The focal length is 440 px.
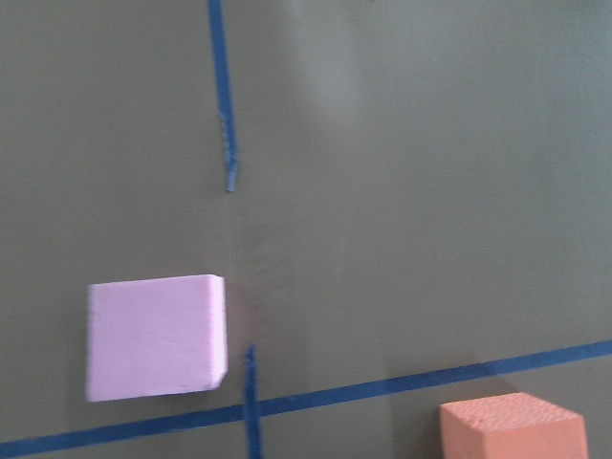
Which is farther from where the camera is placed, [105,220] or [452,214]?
[452,214]

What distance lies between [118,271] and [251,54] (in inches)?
7.00

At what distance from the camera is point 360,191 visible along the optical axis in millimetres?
315

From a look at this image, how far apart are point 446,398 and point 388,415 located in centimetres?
4.1

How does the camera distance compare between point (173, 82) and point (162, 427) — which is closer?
point (162, 427)

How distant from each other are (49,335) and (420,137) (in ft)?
0.932

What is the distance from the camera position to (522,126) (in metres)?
0.335

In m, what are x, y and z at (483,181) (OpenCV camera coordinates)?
(0.130, -0.037, 0.326)

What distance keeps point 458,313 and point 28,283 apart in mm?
286

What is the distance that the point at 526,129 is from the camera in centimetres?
33.5

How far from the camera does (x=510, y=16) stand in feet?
1.140

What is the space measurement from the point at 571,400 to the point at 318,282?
7.66 inches

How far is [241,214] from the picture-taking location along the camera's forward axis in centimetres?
30.5

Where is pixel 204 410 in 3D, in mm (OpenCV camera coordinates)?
(-65, 114, 284)

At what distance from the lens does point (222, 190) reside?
0.306 metres

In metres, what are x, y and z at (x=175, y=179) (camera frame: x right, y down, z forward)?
(-0.089, -0.036, 0.304)

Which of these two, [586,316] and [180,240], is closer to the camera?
[180,240]

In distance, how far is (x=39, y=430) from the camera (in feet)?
0.893

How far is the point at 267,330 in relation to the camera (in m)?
0.296

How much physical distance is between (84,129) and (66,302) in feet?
0.382

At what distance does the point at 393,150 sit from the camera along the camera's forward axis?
322mm
